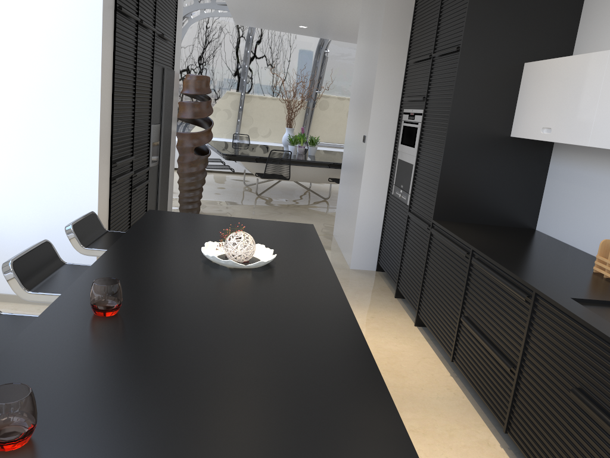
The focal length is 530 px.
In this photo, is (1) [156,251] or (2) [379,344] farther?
(2) [379,344]

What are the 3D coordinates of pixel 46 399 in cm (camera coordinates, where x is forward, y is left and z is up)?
(118, 58, -38)

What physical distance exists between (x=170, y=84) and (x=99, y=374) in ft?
15.8

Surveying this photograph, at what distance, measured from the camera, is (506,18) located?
3.65m

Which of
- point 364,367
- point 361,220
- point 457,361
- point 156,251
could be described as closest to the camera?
point 364,367

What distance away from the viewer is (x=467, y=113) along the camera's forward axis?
377 centimetres

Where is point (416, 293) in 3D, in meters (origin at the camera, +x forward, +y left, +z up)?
(4.18, -0.88, -0.51)

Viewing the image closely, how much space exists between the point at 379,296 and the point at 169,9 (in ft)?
11.6

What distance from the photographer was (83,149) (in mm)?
3535

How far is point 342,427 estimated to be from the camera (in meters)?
1.20

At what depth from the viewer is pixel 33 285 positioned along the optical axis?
211 centimetres

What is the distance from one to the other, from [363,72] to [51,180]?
3.51m

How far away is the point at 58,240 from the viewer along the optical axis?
144 inches

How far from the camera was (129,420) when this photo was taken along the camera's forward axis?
1140mm

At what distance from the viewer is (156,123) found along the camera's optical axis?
5.20 metres

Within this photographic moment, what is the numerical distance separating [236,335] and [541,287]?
5.20ft

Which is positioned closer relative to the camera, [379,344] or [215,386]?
[215,386]

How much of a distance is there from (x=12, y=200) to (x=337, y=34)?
7.18m

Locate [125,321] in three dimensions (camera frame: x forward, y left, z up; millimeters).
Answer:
(1621, 551, -284)

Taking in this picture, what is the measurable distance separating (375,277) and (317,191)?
5.39 meters

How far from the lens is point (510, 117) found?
3.81m

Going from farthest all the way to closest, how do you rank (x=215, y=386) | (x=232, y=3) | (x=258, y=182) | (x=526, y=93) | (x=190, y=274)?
(x=258, y=182) → (x=232, y=3) → (x=526, y=93) → (x=190, y=274) → (x=215, y=386)

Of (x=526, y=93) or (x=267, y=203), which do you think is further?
(x=267, y=203)
